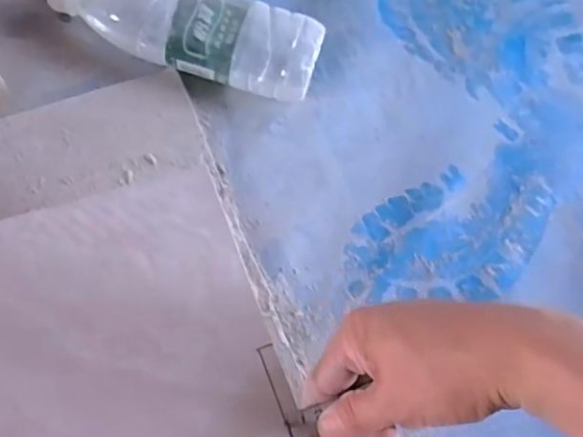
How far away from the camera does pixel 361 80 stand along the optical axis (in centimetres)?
51.9

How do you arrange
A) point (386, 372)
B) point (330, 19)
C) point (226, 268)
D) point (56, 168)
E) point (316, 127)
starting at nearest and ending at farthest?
point (386, 372), point (226, 268), point (56, 168), point (316, 127), point (330, 19)

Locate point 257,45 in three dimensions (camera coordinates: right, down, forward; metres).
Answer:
(-0.029, -0.131, 0.452)

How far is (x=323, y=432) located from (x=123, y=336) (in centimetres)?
13.6

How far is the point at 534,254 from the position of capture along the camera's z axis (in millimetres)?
472

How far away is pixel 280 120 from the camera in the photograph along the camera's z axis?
0.49 m

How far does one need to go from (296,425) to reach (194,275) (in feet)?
0.38

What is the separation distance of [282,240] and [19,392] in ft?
0.73

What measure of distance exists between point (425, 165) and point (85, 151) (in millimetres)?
278

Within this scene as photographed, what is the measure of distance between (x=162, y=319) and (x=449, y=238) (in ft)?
0.80

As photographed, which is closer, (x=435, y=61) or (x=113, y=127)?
(x=113, y=127)

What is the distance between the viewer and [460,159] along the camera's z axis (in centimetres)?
49.8

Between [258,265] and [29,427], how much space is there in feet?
0.66

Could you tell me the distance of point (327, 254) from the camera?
17.57 inches

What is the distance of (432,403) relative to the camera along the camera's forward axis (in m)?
0.27

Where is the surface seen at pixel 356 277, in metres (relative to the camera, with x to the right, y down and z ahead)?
(0.049, 0.046, 0.442)

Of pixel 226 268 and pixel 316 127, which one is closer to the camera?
pixel 226 268

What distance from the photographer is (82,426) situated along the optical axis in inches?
12.05

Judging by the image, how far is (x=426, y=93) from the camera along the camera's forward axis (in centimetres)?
52.4

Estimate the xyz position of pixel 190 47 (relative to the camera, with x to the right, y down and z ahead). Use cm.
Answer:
(-8.1, -13.3, 45.2)

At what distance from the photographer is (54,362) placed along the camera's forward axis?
0.32 meters

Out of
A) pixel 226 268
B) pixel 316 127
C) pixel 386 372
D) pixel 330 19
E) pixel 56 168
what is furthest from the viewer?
pixel 330 19

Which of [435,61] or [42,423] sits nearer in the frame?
[42,423]
